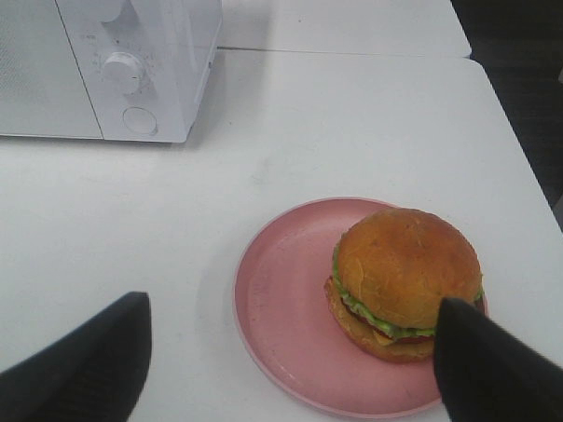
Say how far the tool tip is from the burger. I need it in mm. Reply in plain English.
Looks like 203 mm.
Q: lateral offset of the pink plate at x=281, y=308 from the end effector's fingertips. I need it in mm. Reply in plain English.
10 mm left or so.
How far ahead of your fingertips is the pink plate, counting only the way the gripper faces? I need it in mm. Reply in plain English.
Roughly 234 mm ahead of the tips.
